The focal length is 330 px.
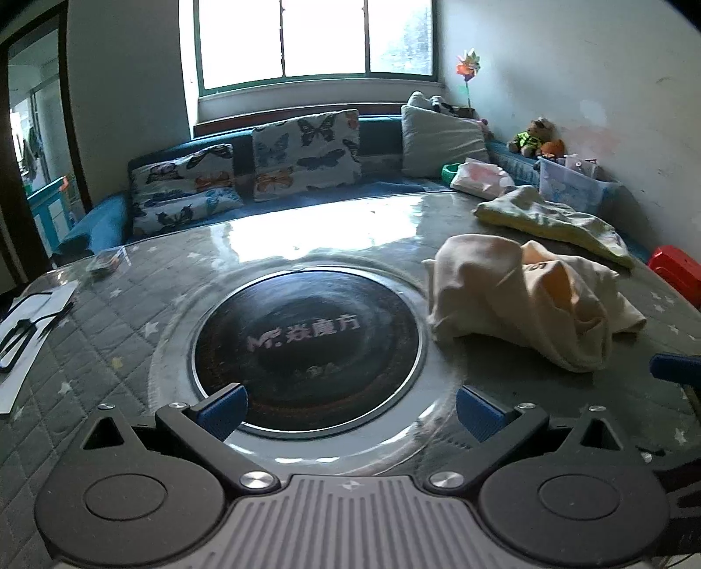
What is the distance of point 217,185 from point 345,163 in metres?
0.709

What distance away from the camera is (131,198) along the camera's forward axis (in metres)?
1.426

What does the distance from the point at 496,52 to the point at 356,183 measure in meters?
1.526

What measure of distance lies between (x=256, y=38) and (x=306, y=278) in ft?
8.559

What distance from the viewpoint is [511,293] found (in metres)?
0.258

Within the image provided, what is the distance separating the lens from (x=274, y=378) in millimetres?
275

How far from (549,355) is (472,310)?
84 millimetres

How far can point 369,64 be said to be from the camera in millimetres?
2165

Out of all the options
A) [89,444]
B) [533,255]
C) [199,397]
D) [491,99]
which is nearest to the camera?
[89,444]

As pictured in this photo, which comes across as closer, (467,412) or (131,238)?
(467,412)

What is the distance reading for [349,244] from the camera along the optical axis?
46.2 centimetres

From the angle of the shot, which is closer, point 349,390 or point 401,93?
point 349,390

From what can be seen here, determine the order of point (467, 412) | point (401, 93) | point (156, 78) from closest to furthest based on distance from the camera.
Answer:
point (467, 412), point (156, 78), point (401, 93)

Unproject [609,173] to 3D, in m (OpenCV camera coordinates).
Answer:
(1.374, -0.728, 1.230)

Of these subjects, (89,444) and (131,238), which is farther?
(131,238)

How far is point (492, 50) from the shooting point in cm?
164.1

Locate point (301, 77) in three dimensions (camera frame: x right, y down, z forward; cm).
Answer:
(-41.3, -185.6, 211.0)

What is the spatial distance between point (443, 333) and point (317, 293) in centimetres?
15.4

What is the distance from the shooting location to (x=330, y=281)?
390mm

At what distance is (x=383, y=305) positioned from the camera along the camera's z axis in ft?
1.154

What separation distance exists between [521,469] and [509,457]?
0.41 inches

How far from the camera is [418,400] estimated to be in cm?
25.1

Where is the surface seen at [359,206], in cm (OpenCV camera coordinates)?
(1.2, -18.9, 58.1)
